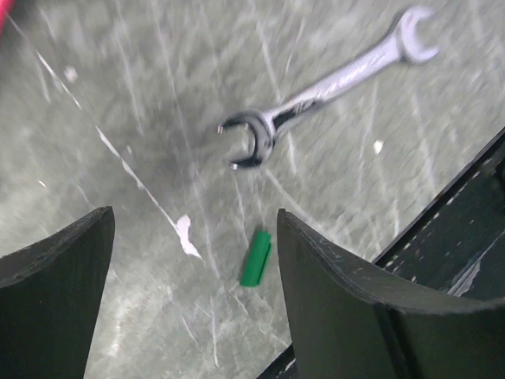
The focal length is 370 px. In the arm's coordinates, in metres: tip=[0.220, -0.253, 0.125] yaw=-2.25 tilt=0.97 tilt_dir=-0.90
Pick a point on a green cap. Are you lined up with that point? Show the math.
Green cap: pixel (258, 255)
Spot straight below the gripper: (153, 205)
Gap right in the image ≈ 0.078 m
Gap up in the image ≈ -0.037 m
Image right, in the arm's axes = (cos(yaw), sin(yaw)) = (cos(-2.25), sin(-2.25)) = (-0.628, -0.778)
Image up, in the arm's axes = (-sin(yaw), cos(yaw)) = (0.778, -0.628)
Move = gap right × image right + gap up × image up = 0.078 × (-0.628, -0.778) + (-0.037) × (0.778, -0.628) = (-0.078, -0.037) m
Target = tip + move = (0.220, -0.253) + (-0.078, -0.037) = (0.142, -0.290) m
Distance to move = √((-0.078)² + (-0.037)²) = 0.086 m
Lined up (within 0.02 m)? 0.086 ≥ 0.02, so no
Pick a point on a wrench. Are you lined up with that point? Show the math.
Wrench: pixel (401, 48)
Spot straight below the gripper: (153, 205)
Gap right in the image ≈ 0.202 m
Gap up in the image ≈ 0.131 m
Image right, in the arm's axes = (cos(yaw), sin(yaw)) = (cos(-2.25), sin(-2.25)) = (-0.628, -0.778)
Image up, in the arm's axes = (-sin(yaw), cos(yaw)) = (0.778, -0.628)
Move = gap right × image right + gap up × image up = 0.202 × (-0.628, -0.778) + 0.131 × (0.778, -0.628) = (-0.025, -0.239) m
Target = tip + move = (0.220, -0.253) + (-0.025, -0.239) = (0.195, -0.492) m
Distance to move = √((-0.025)² + (-0.239)²) = 0.240 m
Lined up (within 0.02 m)? 0.240 ≥ 0.02, so no
